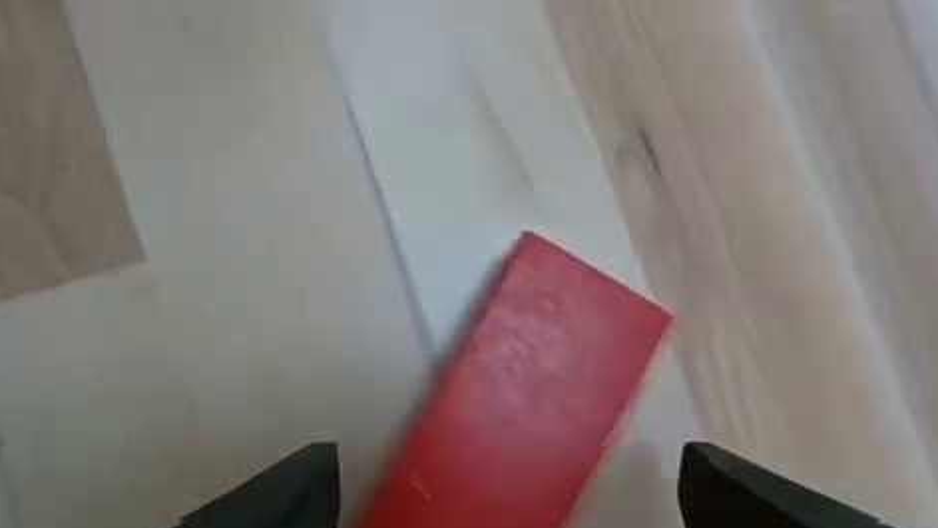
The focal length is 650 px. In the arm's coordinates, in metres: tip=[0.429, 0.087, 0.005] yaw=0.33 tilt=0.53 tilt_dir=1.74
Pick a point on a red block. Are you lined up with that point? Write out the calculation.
Red block: pixel (498, 457)
Spot straight below the gripper: (510, 474)
Gap right in the image ≈ -0.003 m
Gap up in the image ≈ 0.003 m
Image right, in the arm's axes = (cos(yaw), sin(yaw)) = (cos(0.33), sin(0.33)) = (0.946, 0.324)
Image up, in the arm's axes = (-sin(yaw), cos(yaw)) = (-0.324, 0.946)
Move = gap right × image right + gap up × image up = -0.003 × (0.946, 0.324) + 0.003 × (-0.324, 0.946) = (-0.004, 0.002) m
Goal = tip + move = (0.429, 0.087) + (-0.004, 0.002) = (0.425, 0.089) m
Length of the move = √((-0.004)² + 0.002²) = 0.004 m
Lined up (within 0.02 m)? 0.004 < 0.02, so yes
